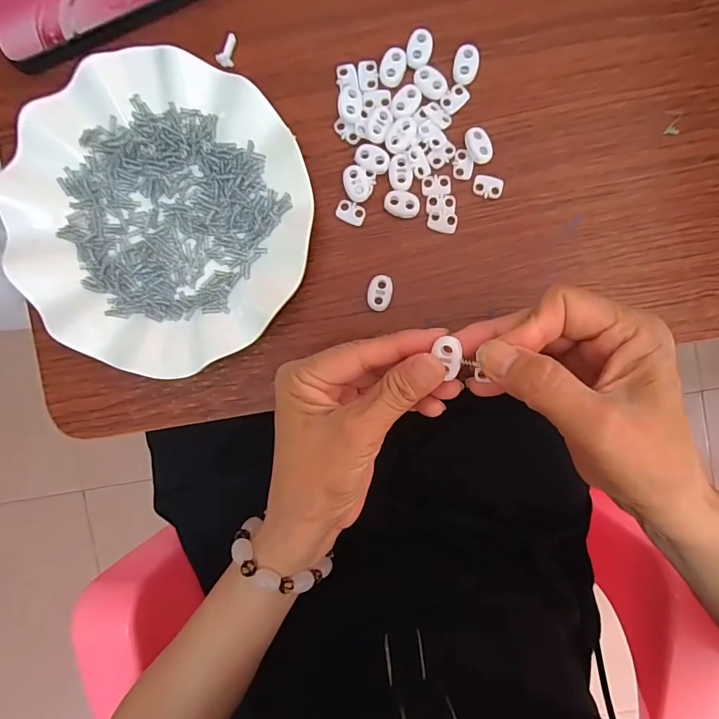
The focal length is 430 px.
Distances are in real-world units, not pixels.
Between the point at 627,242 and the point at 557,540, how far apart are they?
26.1cm

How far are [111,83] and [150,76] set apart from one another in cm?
2.5

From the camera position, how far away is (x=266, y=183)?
28.0cm

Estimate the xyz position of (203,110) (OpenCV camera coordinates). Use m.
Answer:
(-0.095, -0.153, 0.286)

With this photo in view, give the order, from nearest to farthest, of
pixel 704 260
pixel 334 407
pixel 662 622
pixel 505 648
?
1. pixel 334 407
2. pixel 704 260
3. pixel 662 622
4. pixel 505 648

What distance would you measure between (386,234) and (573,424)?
0.569ft

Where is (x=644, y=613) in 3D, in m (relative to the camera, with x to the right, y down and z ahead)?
(0.233, 0.208, 0.317)

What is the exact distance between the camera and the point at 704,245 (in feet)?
0.876

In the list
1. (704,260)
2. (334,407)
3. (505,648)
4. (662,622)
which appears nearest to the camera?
(334,407)

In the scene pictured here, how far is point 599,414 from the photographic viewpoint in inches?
6.50

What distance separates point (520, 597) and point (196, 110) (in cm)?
44.8

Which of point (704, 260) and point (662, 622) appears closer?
point (704, 260)

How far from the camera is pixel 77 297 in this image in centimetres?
28.4

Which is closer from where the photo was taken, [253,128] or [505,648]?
[253,128]

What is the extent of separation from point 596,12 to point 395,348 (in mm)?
264

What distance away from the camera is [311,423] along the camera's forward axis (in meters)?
0.212

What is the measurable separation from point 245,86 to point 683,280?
0.976 feet

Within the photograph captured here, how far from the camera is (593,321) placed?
0.619 feet

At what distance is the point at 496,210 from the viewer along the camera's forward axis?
27.9 centimetres

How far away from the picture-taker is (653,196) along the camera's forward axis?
27.4cm

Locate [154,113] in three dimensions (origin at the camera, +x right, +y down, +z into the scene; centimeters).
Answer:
(-12.7, -15.2, 29.0)

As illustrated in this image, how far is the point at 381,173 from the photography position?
0.936 ft

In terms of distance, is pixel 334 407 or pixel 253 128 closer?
pixel 334 407
